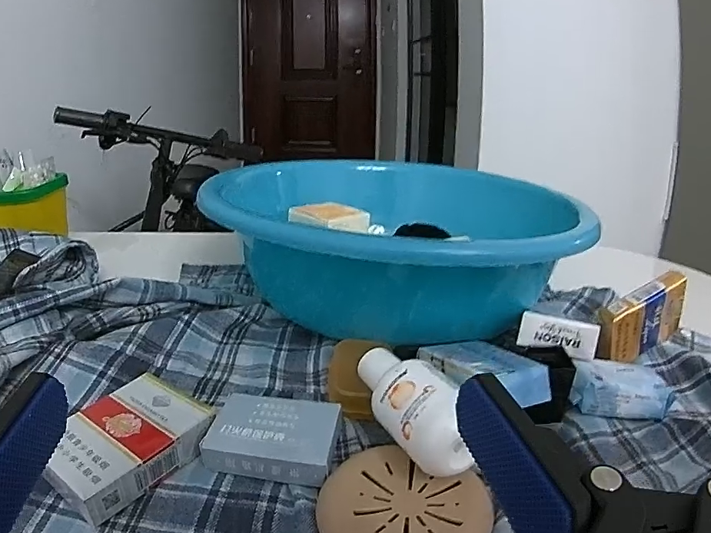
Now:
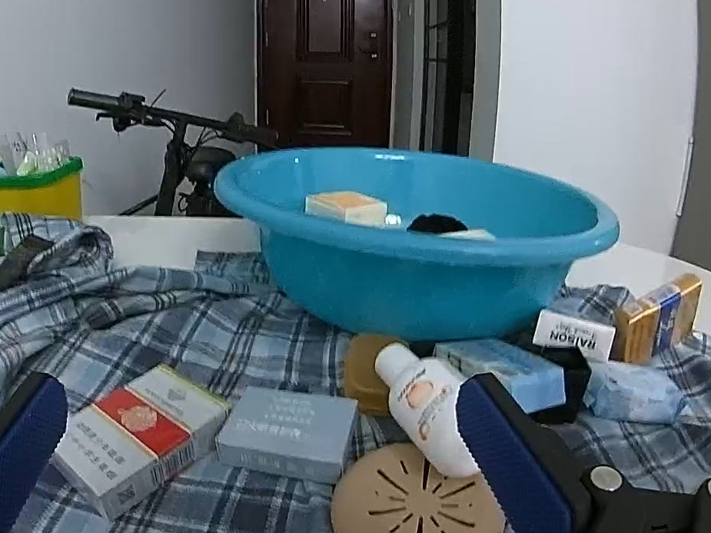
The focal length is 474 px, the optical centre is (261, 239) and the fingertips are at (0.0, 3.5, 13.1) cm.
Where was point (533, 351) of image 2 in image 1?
[516, 351]
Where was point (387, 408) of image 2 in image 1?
[370, 411]
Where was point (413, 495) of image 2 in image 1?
[398, 496]
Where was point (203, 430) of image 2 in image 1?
[187, 436]
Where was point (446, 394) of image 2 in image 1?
[428, 393]
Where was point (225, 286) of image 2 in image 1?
[209, 298]
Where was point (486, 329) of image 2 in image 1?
[469, 331]
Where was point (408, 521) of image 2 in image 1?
[394, 521]
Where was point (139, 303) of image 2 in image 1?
[124, 315]
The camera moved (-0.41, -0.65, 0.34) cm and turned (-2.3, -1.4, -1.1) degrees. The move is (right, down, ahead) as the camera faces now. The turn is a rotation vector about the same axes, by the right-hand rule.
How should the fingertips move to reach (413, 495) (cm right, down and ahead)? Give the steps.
Same point in image 1: (398, 496)
Lens distortion: too large to triangulate
Depth by eye ≈ 18.3 cm
Right of the camera ≈ 6.8 cm
Down from the camera ≈ 11.6 cm
Offset = (right, down, depth) - fingertips = (6.8, 11.6, 18.3) - (0.0, 3.5, 13.1) = (6.8, 8.1, 5.2) cm
Between the fingers? no
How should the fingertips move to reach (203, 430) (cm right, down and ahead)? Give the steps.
Same point in image 1: (187, 436)
Lens distortion: too large to triangulate
Depth by eye ≈ 22.4 cm
Right of the camera ≈ -3.0 cm
Down from the camera ≈ 9.7 cm
Offset = (right, down, depth) - fingertips = (-3.0, 9.7, 22.4) - (0.0, 3.5, 13.1) = (-3.0, 6.2, 9.3) cm
Between the fingers? no
